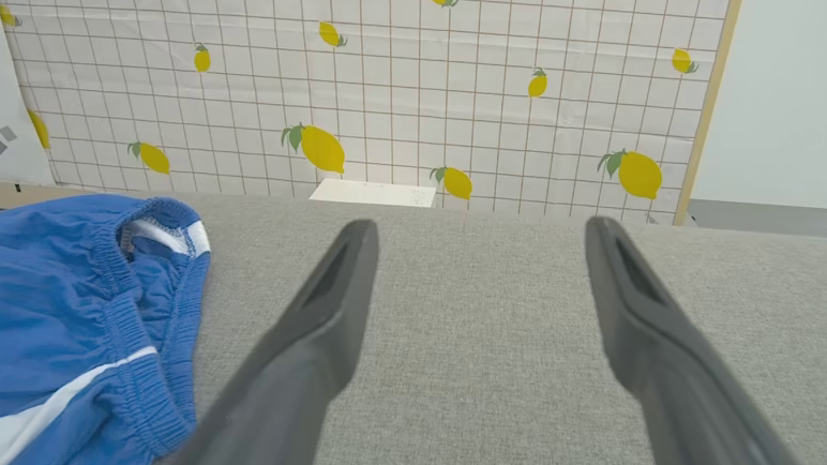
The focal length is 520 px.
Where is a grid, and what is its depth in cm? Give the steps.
Position in the image: (416, 92)
Edges: (9, 33), (708, 75)
Apparent span = √((708 - 9)² + (75 - 33)²) = 700 px
Actual span ≈ 125.4 cm
Depth = focal length × actual span / apparent span = 520 × 125.4 / 700 = 93.2 cm
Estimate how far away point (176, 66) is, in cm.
93.9
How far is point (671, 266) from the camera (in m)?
0.393
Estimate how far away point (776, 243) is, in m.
0.450
